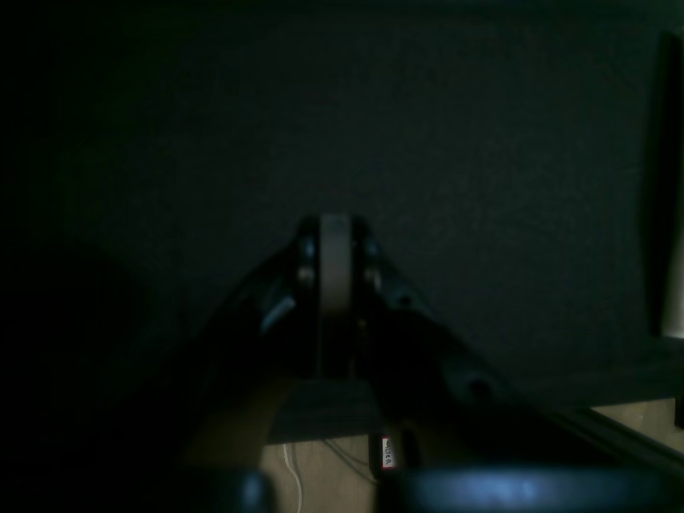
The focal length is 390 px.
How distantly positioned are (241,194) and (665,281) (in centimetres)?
25.8

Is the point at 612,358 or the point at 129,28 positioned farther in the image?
the point at 612,358

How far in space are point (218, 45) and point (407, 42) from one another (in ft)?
0.309

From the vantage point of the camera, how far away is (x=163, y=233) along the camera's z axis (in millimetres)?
182

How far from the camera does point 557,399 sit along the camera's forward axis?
228 mm

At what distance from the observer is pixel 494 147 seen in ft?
0.695

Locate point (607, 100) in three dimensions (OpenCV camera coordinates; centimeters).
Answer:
(15.2, -8.9, 22.5)

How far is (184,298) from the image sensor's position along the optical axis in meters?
0.185

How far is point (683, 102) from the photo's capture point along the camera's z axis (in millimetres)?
239

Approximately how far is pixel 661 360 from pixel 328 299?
0.258m

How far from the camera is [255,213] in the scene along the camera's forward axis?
0.622 feet

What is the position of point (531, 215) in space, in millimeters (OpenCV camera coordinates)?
(105, -23, 219)

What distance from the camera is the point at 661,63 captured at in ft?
0.758

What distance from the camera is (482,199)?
0.697 ft

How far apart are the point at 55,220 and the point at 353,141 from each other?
14.5 centimetres

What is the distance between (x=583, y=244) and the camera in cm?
22.7

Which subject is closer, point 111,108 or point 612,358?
point 111,108

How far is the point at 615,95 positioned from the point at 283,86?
18.9 centimetres

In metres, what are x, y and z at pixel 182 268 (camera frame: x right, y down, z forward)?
(-0.077, 0.006, 0.184)

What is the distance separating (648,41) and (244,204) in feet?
0.820
